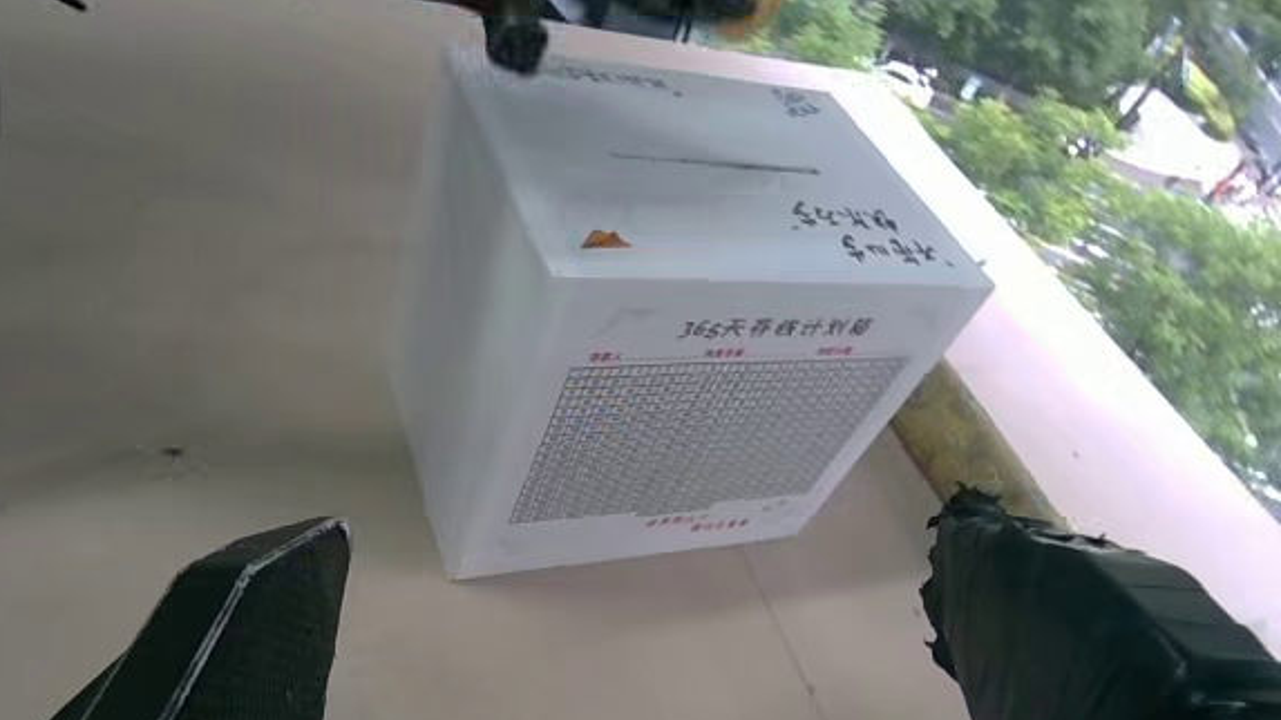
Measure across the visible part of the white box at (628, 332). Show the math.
True size ≈ 20.4 cm
Edges: (401, 305), (929, 368)
Apparent size = sqrt((929 - 401)^2 + (368 - 305)^2) = 532 px
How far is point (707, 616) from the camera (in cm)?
34.8
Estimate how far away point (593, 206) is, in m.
0.26
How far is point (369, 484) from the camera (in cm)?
33.2
